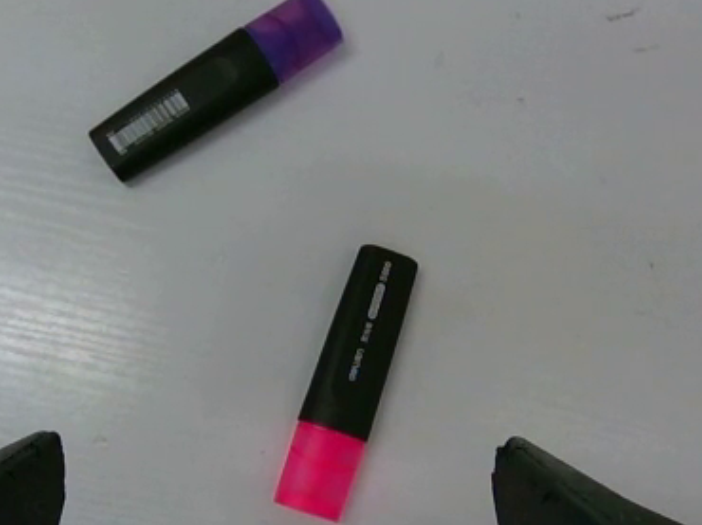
The span of the pink-black marker at (336, 417) from edge to edge is 25 millimeters.
The distance from the camera to the pink-black marker at (336, 417) is 274 millimeters.
From one end to the other, the pink-black marker at (336, 417) is roughly 103 millimeters.
For the dark purple marker at (236, 72), the width is 26 millimeters.
